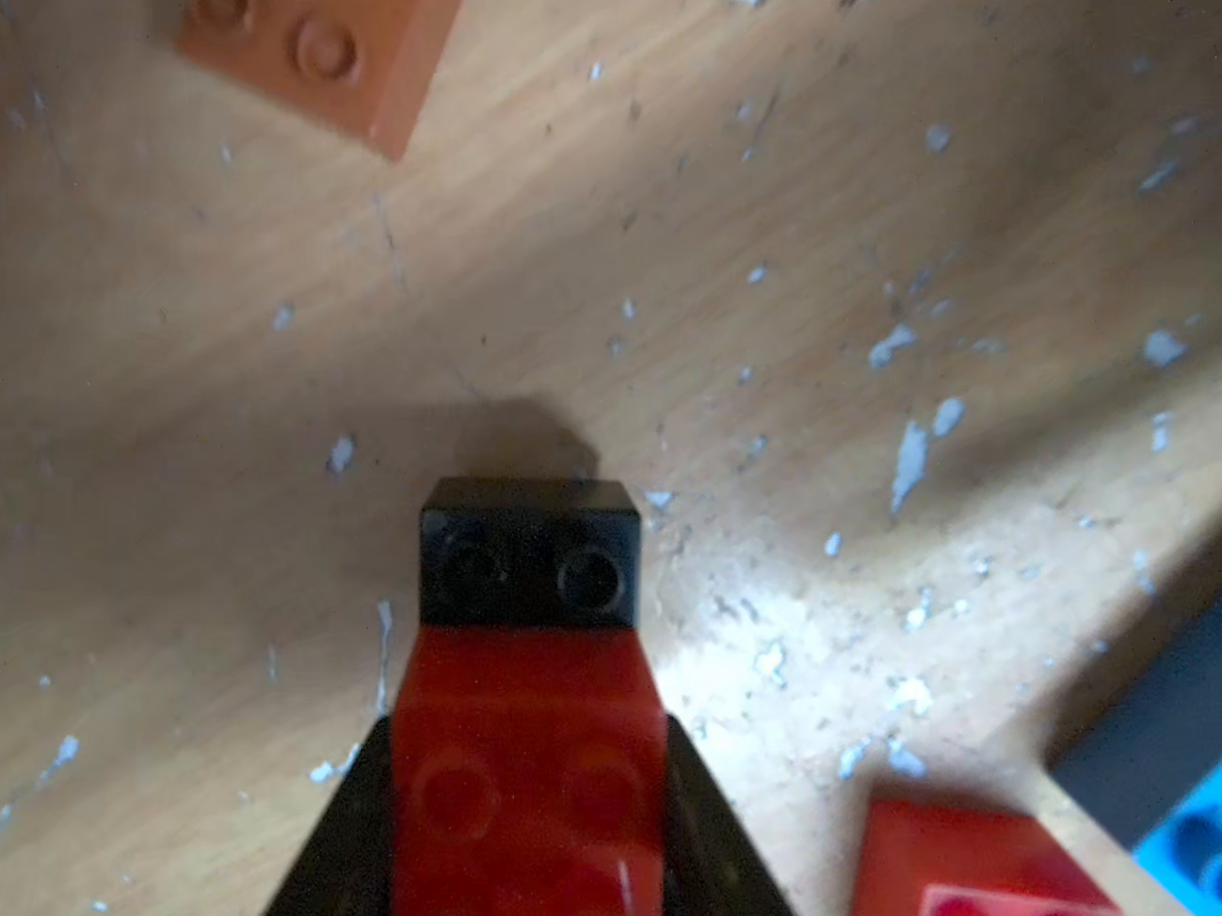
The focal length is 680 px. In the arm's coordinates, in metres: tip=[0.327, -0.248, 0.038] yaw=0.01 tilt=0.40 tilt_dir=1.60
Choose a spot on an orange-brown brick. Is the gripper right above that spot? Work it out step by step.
Orange-brown brick: at (325, 0)
Spot straight below the gripper: (513, 745)
Gap right in the image ~ -0.026 m
Gap up in the image ~ 0.097 m
Image right, in the arm's axes = (cos(yaw), sin(yaw)) = (cos(0.01), sin(0.01)) = (1.000, 0.010)
Image up, in the arm's axes = (-sin(yaw), cos(yaw)) = (-0.010, 1.000)
Move = gap right * image right + gap up * image up = -0.026 * (1.000, 0.010) + 0.097 * (-0.010, 1.000) = (-0.027, 0.097) m
Target = tip + move = (0.327, -0.248) + (-0.027, 0.097) = (0.300, -0.151) m
Length of the move = sqrt((-0.027)**2 + 0.097**2) = 0.101 m
Lined up (within 0.02 m)? 0.101 >= 0.02, so no
